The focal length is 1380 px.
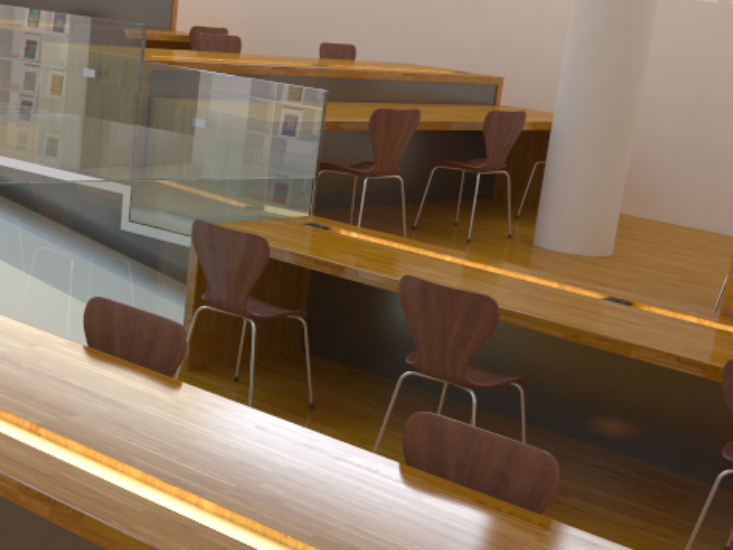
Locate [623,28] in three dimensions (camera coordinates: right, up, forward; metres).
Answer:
(1.29, 1.23, 7.20)

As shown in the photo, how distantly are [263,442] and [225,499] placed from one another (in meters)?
0.38

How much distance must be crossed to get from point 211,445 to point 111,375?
52cm

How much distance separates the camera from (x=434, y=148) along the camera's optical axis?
8636 mm

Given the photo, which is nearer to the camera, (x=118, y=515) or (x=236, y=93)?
(x=118, y=515)

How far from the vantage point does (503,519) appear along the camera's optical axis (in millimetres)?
2679

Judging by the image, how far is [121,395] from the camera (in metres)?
3.15

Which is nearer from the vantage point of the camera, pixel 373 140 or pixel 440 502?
pixel 440 502

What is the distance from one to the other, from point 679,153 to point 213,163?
3755 millimetres

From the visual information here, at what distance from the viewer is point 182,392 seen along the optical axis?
10.6 ft

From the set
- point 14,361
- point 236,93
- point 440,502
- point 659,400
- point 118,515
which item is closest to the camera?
point 118,515

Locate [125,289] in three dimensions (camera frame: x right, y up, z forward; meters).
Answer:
(-0.96, -0.06, 5.45)

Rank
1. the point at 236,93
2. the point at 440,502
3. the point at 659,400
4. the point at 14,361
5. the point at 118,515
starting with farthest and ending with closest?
the point at 236,93
the point at 659,400
the point at 14,361
the point at 440,502
the point at 118,515

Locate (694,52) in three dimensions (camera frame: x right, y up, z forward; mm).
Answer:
(2039, 1378, 8925)

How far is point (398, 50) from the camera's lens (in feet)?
33.8

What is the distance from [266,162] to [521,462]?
359cm

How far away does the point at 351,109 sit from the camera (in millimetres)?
7410

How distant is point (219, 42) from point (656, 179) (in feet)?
9.65

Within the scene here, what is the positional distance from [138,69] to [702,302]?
9.41ft

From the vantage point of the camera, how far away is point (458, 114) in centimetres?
797

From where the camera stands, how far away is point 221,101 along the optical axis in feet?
20.9

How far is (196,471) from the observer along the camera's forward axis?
272cm

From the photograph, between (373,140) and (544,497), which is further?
(373,140)
